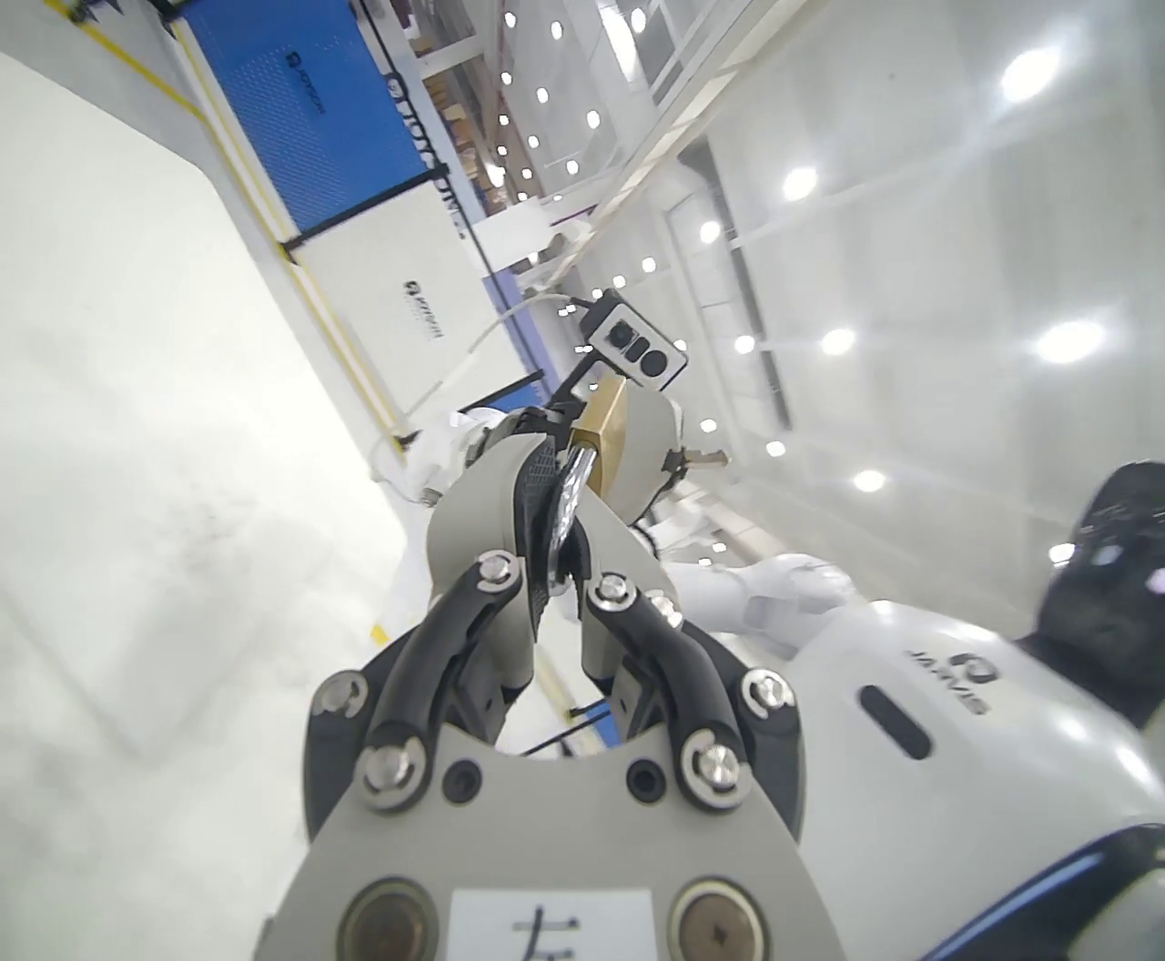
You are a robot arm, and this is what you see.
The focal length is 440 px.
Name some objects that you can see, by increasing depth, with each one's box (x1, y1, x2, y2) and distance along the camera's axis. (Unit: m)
- blue partition panel: [185, 0, 427, 232]; 2.353 m
- white partition panel: [294, 183, 525, 411]; 2.800 m
- blue partition panel: [488, 384, 546, 412]; 3.212 m

